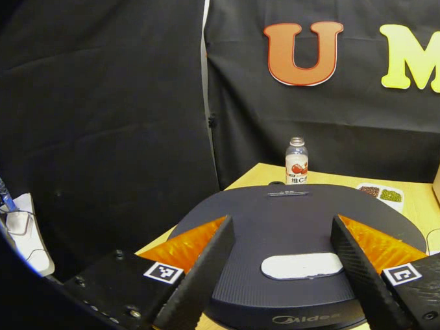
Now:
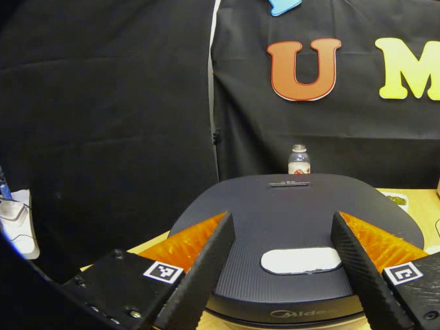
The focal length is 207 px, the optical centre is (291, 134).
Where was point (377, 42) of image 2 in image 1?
[382, 28]
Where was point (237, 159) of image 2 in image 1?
[233, 145]
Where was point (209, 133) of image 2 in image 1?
[204, 118]
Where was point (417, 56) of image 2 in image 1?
[423, 46]
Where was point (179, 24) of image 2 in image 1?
[170, 7]
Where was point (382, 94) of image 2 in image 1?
[384, 82]
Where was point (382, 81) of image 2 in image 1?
[385, 69]
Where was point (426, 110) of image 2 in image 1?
[428, 102]
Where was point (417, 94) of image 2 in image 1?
[420, 85]
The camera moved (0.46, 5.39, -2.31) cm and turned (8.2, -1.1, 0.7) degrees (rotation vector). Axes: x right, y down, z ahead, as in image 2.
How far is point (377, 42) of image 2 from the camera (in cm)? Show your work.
Match in image 1: (382, 28)
Lens distortion: too large to triangulate
Depth by eye: about 67.4 cm
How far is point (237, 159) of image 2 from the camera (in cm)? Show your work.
Match in image 1: (233, 145)
Lens distortion: too large to triangulate
Depth by eye: about 89.1 cm
